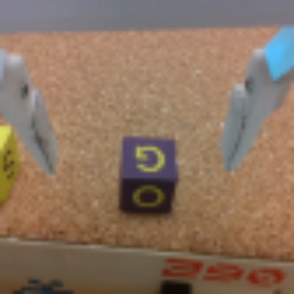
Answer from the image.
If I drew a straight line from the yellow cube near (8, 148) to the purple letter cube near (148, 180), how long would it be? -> It's about 3.5 in.
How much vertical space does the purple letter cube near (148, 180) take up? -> I'd say 1.4 in.
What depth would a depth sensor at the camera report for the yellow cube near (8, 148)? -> Its depth is about 9.1 in.
